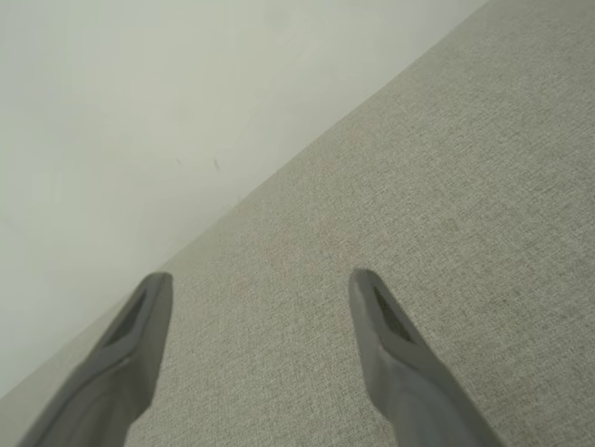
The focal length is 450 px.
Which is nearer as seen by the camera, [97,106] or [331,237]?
[331,237]

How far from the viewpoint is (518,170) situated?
8.71 inches

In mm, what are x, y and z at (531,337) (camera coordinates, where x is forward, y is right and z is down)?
(163, 87, 42)

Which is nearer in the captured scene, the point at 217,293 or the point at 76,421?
the point at 76,421

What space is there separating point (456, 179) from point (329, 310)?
98 mm

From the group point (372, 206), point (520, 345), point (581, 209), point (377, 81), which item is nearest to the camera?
point (520, 345)

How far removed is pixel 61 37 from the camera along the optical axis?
50.1 cm

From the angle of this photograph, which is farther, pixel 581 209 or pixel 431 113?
pixel 431 113

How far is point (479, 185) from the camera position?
0.755ft

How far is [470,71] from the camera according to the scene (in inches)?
12.34

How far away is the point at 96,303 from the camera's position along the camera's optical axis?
0.677 meters

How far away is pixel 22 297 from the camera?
2.164ft

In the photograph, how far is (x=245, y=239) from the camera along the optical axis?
36.3 cm

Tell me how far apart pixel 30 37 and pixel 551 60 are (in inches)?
20.22

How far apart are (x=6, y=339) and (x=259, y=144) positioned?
21.25 inches

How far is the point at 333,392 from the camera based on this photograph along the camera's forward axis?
0.199 m

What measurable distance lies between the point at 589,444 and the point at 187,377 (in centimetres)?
21.9

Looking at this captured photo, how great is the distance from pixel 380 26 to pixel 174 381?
1.472ft

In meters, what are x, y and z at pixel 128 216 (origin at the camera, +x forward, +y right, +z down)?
(0.615, -0.238, -0.010)

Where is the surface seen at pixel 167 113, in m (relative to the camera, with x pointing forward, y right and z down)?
(0.555, -0.161, -0.135)

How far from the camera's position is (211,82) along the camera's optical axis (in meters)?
0.543

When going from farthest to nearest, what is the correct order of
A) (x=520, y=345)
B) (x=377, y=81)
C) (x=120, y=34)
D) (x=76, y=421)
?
(x=377, y=81), (x=120, y=34), (x=520, y=345), (x=76, y=421)

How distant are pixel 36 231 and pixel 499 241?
2.027ft
